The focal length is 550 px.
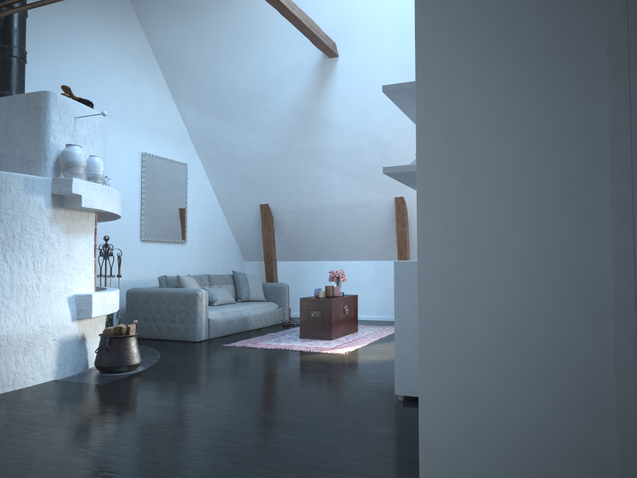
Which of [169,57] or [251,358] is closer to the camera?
[251,358]

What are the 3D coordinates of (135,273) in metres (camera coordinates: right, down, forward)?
(-2.41, 0.46, 7.30)

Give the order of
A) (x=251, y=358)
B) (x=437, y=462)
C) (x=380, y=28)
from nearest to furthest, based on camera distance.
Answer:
(x=437, y=462) → (x=251, y=358) → (x=380, y=28)

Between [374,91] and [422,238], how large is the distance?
19.0ft

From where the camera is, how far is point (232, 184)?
28.8 ft

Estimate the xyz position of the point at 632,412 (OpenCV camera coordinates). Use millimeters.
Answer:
(540, 299, 949)

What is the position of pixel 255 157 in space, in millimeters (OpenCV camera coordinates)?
(-950, -1222, 8302)

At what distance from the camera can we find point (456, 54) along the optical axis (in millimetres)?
1459

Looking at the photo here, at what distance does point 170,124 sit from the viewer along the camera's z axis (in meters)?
8.02

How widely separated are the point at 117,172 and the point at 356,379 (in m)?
4.39

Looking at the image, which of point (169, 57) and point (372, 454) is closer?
point (372, 454)

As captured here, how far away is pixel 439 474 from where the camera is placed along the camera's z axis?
1.50 meters

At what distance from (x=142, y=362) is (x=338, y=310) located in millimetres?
2490

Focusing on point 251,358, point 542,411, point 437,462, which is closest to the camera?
point 542,411

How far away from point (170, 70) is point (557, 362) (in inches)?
300

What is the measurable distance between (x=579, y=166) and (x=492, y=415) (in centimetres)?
61

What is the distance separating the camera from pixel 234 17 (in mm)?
7000

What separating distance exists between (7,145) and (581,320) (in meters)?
4.77

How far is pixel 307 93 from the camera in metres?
7.36

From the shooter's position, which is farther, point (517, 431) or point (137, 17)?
point (137, 17)

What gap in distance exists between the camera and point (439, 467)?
1.50 metres

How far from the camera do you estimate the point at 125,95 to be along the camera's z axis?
23.6ft

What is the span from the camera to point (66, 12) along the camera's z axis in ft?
20.8
